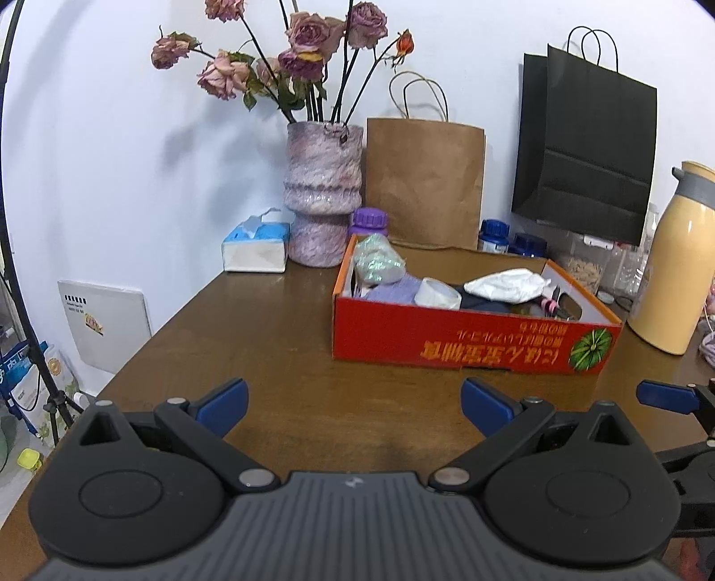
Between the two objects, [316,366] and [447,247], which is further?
[447,247]

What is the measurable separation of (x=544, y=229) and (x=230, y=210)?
64.1cm

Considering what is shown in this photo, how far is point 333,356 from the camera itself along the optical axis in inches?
12.96

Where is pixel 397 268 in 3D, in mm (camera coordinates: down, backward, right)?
(-37, -411, 51)

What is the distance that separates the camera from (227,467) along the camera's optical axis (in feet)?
0.202

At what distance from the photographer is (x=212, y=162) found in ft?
1.986

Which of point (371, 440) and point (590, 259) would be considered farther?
point (590, 259)

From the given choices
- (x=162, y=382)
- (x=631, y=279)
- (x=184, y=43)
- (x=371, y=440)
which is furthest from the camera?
(x=631, y=279)

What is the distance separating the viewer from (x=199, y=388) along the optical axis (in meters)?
0.272

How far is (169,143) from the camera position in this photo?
589 millimetres

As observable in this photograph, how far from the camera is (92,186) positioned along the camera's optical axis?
0.635m

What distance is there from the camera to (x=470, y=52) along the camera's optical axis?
0.468 m

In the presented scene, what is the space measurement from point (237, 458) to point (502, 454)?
0.061 meters

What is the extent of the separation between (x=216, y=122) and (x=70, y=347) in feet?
3.275

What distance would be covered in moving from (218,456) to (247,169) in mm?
644

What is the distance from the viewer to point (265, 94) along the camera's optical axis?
1.383ft

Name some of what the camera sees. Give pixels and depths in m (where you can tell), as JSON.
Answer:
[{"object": "dark brown table", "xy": [267, 339], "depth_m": 0.356}, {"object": "plain tan paper bag", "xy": [425, 183], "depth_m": 0.519}, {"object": "red box", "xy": [464, 337], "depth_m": 0.304}, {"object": "matte black bag", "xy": [586, 148], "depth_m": 0.423}, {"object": "cream flask", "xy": [674, 264]}]

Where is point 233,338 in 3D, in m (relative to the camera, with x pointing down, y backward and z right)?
(0.044, -0.351, -0.135)
